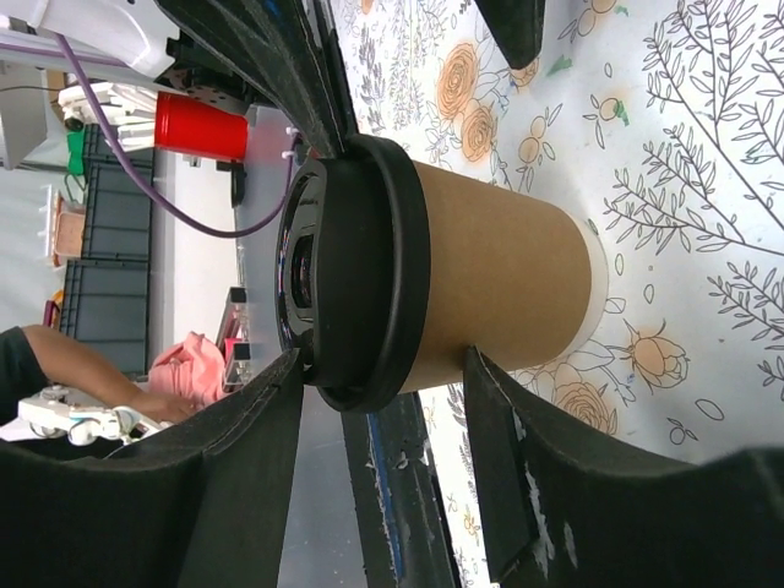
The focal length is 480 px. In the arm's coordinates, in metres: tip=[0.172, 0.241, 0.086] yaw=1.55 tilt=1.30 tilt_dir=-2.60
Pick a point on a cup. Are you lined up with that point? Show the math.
Cup: at (412, 263)
Where the gripper would land if it went straight down: (547, 357)
Gap right in the picture ~ 0.028 m, after correcting for the viewing angle (in raw pixels, the point is left of the landing spot)
Gap up in the picture ~ 0.026 m
Picture right, in the arm's axes = (cos(yaw), sin(yaw)) = (cos(1.55), sin(1.55)) = (0.021, 1.000)
Picture up, in the arm's axes = (-sin(yaw), cos(yaw)) = (-1.000, 0.021)
Move = gap right * picture right + gap up * picture up = 0.028 * (0.021, 1.000) + 0.026 * (-1.000, 0.021) = (-0.025, 0.029) m
Target = tip + move = (0.172, 0.241) + (-0.025, 0.029) = (0.147, 0.270) m
Distance to move = sqrt((-0.025)**2 + 0.029**2) = 0.038 m
Lined up (within 0.02 m)? 0.038 >= 0.02, so no
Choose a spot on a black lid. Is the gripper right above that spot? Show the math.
Black lid: at (352, 281)
Where the gripper would land if it went straight down: (547, 357)
Gap right in the picture ~ 0.020 m, after correcting for the viewing angle (in raw pixels, the point is left of the landing spot)
Gap up in the picture ~ 0.021 m
Picture right, in the arm's axes = (cos(yaw), sin(yaw)) = (cos(1.55), sin(1.55)) = (0.021, 1.000)
Picture up, in the arm's axes = (-sin(yaw), cos(yaw)) = (-1.000, 0.021)
Move = gap right * picture right + gap up * picture up = 0.020 * (0.021, 1.000) + 0.021 * (-1.000, 0.021) = (-0.021, 0.020) m
Target = tip + move = (0.172, 0.241) + (-0.021, 0.020) = (0.151, 0.261) m
Distance to move = sqrt((-0.021)**2 + 0.020**2) = 0.029 m
Lined up (within 0.02 m)? 0.029 >= 0.02, so no
